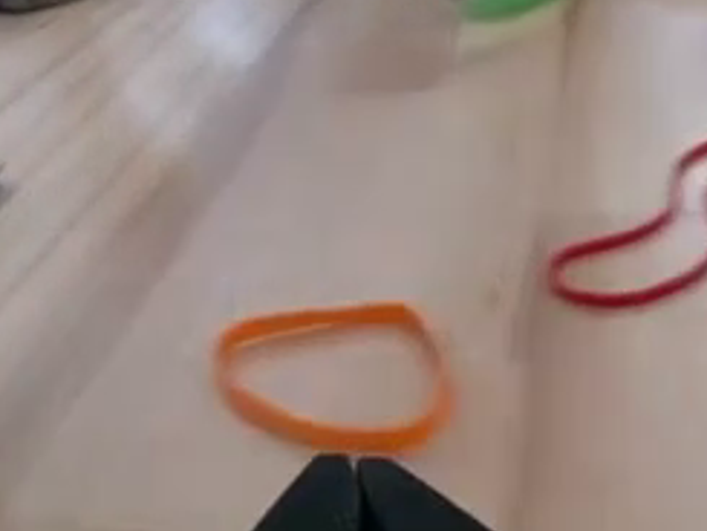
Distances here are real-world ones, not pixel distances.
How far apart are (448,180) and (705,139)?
0.084m

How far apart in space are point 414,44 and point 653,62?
0.108 m

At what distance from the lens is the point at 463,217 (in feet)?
0.974

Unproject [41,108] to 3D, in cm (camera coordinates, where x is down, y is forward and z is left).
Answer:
(-7.4, 43.9, 14.9)

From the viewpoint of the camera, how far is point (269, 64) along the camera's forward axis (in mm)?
444

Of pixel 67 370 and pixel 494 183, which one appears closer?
pixel 67 370

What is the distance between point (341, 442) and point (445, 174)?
0.136 meters

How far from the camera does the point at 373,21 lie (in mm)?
476

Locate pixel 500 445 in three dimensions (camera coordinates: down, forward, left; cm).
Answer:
(4.0, 20.8, -3.2)

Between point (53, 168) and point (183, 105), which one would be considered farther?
point (183, 105)

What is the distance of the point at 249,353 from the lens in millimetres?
250

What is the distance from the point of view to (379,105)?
15.02 inches

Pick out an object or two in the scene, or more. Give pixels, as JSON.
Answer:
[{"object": "long red band", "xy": [699, 191]}, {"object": "orange band", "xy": [336, 373]}]

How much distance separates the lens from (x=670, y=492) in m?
0.191

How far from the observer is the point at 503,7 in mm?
456

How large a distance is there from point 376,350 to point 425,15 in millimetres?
268

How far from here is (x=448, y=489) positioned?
0.198 meters

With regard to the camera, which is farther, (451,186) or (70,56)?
(70,56)
